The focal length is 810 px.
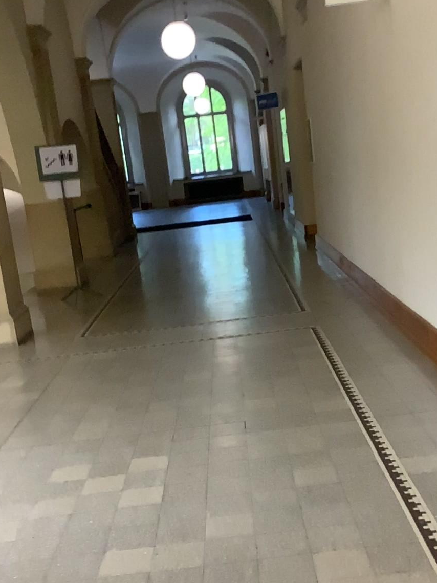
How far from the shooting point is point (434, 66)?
451cm

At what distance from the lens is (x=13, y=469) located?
416cm

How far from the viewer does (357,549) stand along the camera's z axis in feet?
9.67

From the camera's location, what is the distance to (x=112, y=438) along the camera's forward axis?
4.46 m

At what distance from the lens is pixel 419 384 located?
4789 millimetres

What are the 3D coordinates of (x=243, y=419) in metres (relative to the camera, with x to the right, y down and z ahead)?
(0.14, 0.72, 4.56)

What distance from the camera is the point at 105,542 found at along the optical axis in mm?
3249

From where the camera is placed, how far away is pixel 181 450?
419 cm

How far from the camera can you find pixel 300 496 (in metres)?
3.47

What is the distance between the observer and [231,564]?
2948 mm
